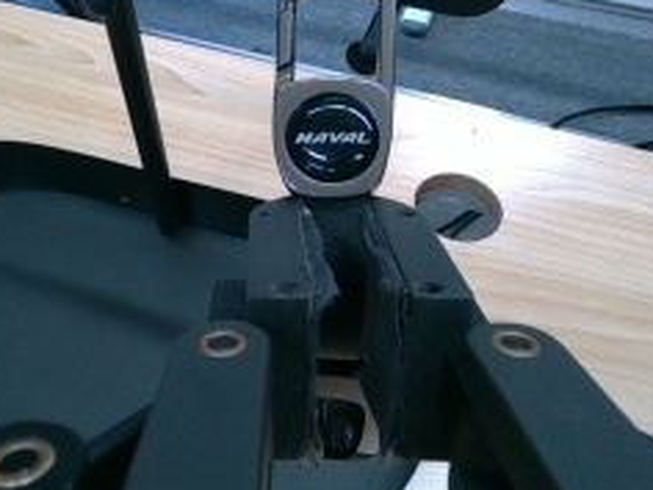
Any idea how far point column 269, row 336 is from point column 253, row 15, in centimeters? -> Measured in 3D, the distance from point column 269, row 336 to point column 253, row 15 is 160.0 centimeters.
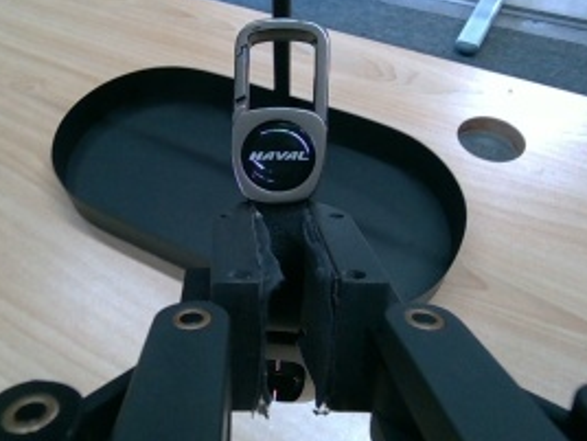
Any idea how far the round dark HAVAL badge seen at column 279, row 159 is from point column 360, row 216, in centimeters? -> Measured in 3D, the distance from the round dark HAVAL badge seen at column 279, row 159 to point column 360, row 216 is 23.3 centimeters.
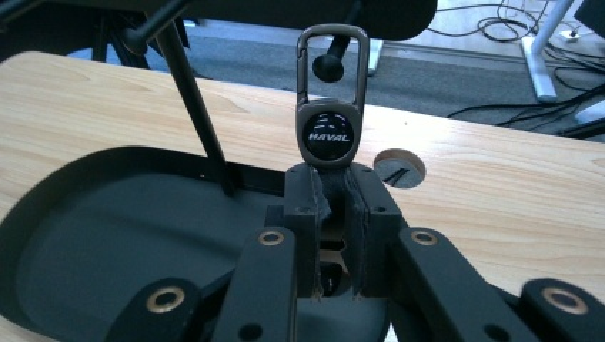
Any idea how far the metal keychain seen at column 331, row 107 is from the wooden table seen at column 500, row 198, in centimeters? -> Measured in 3D, the distance from the metal keychain seen at column 331, row 107 to the wooden table seen at column 500, row 198 is 24.8 centimeters.
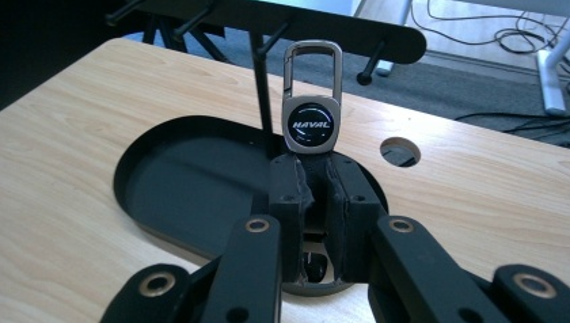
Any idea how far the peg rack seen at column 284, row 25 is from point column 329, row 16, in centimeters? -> Measured in 3D, the distance from the peg rack seen at column 284, row 25 to point column 329, row 16 is 3.1 centimeters.
